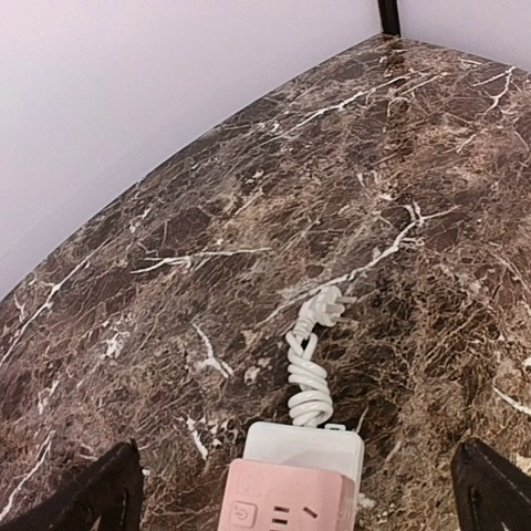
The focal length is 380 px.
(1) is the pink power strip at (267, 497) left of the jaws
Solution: Yes
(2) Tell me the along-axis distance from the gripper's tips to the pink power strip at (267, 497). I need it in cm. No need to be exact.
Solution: Still 4 centimetres.
